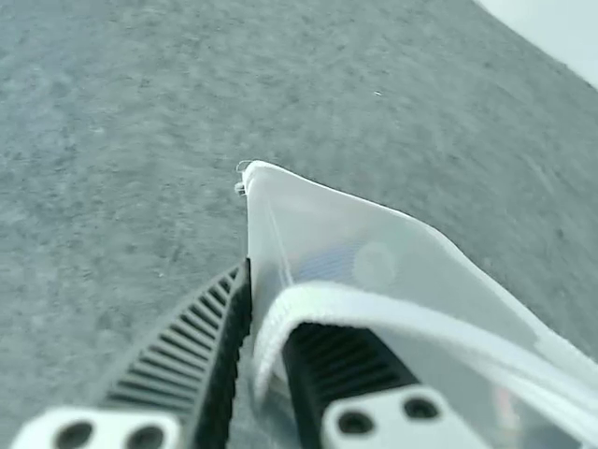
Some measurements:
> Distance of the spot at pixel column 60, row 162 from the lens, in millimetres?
~266 mm
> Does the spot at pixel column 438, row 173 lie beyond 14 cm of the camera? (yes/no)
yes
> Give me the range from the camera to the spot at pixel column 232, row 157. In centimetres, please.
~28.5 cm
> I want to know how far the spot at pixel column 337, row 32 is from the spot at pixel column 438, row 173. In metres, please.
~0.135 m
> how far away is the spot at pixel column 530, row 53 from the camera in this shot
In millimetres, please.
~356 mm
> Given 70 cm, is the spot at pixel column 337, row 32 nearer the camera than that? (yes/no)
yes
